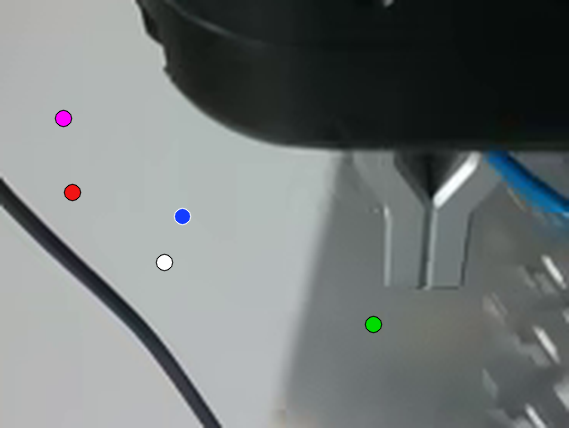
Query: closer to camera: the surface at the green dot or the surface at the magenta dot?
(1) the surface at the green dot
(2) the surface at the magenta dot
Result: (1)
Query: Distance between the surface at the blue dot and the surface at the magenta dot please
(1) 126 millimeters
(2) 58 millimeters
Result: (2)
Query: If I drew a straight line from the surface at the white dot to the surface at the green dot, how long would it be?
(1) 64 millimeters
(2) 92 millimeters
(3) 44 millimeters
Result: (1)
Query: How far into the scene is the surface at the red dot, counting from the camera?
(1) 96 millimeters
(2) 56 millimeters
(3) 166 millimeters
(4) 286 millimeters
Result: (4)
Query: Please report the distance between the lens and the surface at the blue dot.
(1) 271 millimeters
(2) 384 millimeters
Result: (1)
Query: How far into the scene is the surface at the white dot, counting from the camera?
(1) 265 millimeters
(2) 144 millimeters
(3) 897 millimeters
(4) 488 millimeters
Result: (1)
